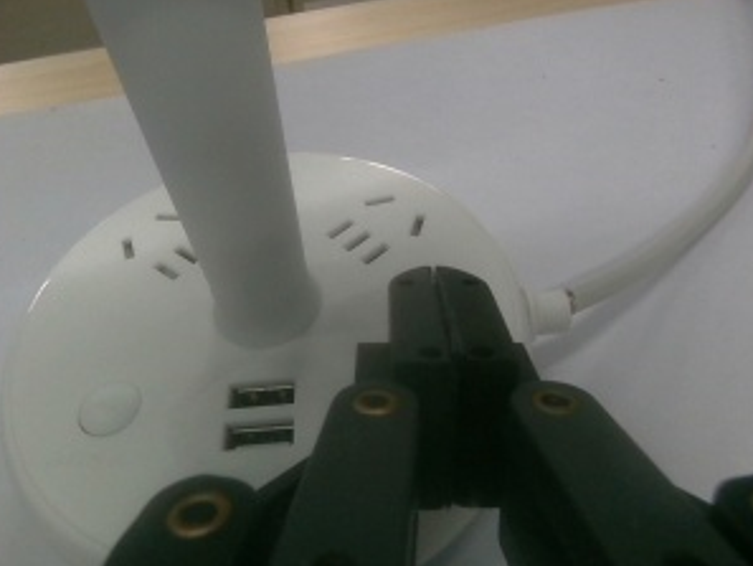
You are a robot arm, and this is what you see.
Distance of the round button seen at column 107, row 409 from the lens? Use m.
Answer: It's roughly 0.108 meters from the lens.
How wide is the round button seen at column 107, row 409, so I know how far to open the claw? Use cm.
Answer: About 1.2 centimeters.
